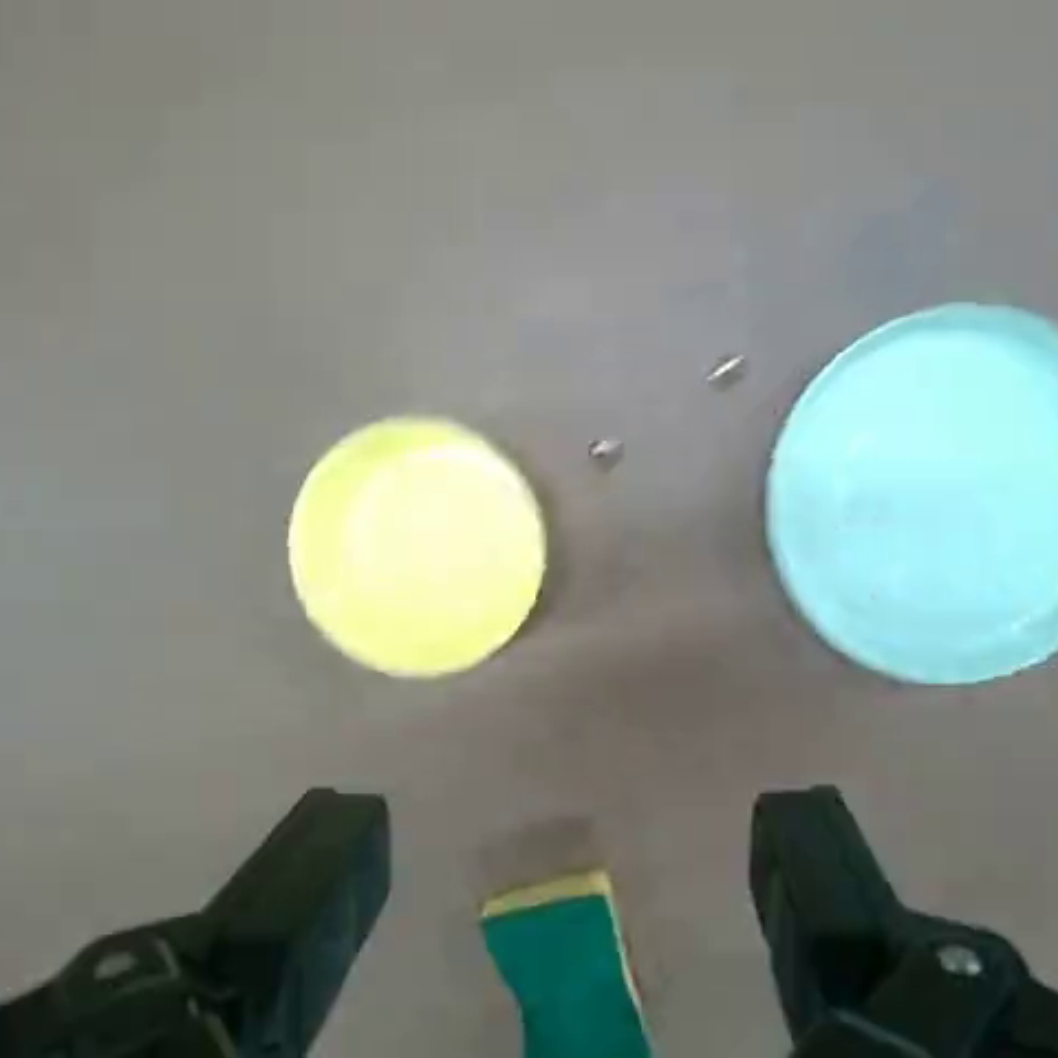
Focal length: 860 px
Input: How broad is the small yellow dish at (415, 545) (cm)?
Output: about 12.4 cm
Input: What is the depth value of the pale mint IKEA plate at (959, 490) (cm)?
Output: about 42.8 cm
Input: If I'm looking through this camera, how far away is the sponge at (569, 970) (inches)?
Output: about 17.3 in
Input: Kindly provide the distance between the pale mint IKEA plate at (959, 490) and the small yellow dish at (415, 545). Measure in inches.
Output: about 10.9 in
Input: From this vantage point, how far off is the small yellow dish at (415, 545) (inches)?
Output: about 17.0 in
